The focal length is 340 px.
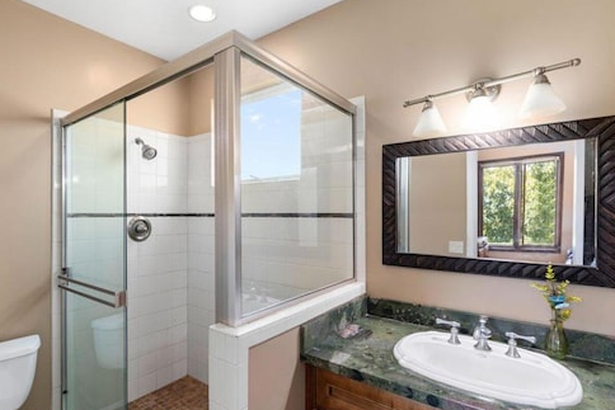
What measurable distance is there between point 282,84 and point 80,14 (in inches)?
58.1

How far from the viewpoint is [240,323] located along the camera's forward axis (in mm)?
1146

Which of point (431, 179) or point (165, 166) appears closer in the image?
point (431, 179)

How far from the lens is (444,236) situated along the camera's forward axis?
171 centimetres

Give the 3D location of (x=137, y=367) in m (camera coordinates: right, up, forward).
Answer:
(-1.25, -1.19, 2.30)

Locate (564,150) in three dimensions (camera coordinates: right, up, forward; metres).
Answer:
(1.02, 0.22, 1.49)

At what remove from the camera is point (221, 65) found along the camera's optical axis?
1155mm

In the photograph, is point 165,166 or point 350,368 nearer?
point 350,368

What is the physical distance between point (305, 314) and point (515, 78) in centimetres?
133

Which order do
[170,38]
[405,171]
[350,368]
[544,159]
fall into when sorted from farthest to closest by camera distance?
[170,38] → [405,171] → [544,159] → [350,368]

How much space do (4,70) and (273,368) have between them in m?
2.09

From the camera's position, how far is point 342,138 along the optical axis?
193cm

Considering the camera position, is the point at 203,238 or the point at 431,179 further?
the point at 203,238

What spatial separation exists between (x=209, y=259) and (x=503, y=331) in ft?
6.18

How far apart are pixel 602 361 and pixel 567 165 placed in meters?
0.76

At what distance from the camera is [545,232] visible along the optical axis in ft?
4.93

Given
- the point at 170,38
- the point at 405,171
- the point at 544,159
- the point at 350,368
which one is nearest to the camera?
the point at 350,368

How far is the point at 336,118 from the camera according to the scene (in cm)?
190

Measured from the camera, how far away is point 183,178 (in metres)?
2.70

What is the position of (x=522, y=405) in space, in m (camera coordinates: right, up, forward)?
(0.63, -0.60, 1.07)

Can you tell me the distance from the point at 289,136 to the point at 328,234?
22.9 inches

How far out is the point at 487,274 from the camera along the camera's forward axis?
1613mm

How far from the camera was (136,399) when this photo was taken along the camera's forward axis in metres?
2.28
